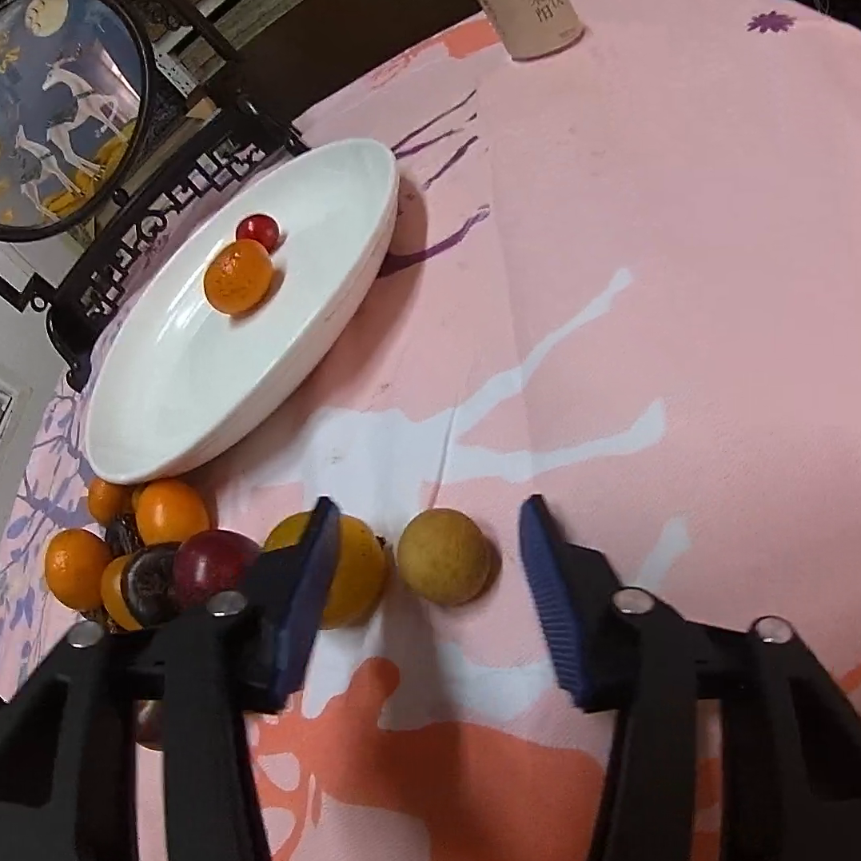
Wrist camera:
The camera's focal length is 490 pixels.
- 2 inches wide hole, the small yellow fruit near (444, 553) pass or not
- yep
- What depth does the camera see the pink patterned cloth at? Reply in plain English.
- 5.1 inches, roughly.
